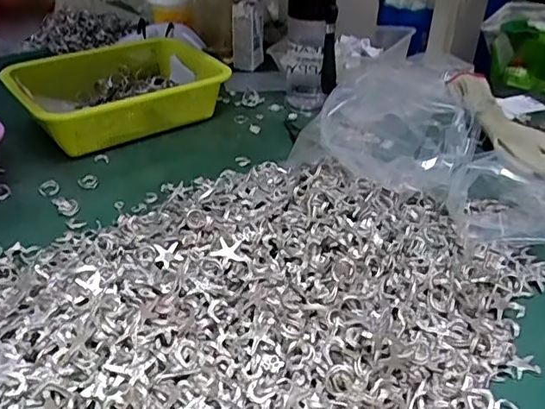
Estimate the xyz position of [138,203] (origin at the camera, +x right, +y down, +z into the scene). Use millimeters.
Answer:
(-149, -1, 613)

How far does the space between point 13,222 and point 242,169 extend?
259 mm

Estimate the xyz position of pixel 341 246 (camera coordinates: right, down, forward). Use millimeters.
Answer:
(60, 37, 478)

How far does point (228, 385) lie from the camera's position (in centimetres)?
39.9

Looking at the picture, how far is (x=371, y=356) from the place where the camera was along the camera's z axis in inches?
15.53

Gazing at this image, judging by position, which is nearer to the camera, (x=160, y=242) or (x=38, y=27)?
(x=160, y=242)

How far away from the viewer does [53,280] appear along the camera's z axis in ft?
1.517

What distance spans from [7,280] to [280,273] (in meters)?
0.251

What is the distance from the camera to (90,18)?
1061 mm

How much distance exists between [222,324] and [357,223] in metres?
0.157

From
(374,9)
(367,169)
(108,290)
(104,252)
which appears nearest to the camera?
(108,290)

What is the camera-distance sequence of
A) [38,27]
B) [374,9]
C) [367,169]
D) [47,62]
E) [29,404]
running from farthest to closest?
[374,9]
[38,27]
[47,62]
[367,169]
[29,404]

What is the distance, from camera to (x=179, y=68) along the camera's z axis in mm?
829

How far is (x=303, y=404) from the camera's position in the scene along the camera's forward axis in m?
0.371

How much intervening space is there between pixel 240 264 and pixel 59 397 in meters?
0.172

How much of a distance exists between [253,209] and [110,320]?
0.573 feet

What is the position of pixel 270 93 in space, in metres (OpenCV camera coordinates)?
(-0.003, -0.172, 0.851)

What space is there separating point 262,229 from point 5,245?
0.258m

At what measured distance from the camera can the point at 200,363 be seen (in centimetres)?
39.9

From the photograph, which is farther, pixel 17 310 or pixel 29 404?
pixel 17 310

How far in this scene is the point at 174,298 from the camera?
43.2 centimetres

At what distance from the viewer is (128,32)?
106.3 cm

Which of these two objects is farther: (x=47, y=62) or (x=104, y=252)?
(x=47, y=62)
